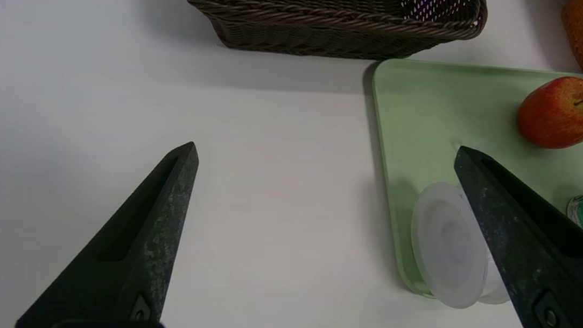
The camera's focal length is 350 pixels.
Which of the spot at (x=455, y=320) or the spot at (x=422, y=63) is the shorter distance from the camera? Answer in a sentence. The spot at (x=455, y=320) is the nearer one.
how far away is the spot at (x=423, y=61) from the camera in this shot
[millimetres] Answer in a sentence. The camera is 417mm from the spot at (x=423, y=61).
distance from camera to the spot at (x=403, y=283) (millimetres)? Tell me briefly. Somewhere near 332mm.
